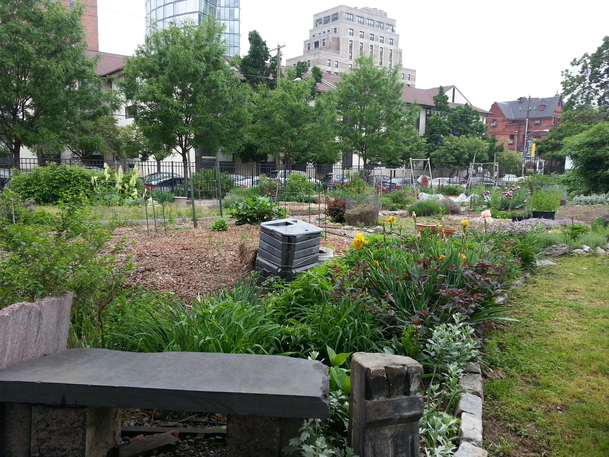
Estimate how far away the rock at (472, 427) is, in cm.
243.4
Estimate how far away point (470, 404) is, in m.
2.676
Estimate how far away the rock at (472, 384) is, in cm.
293.4
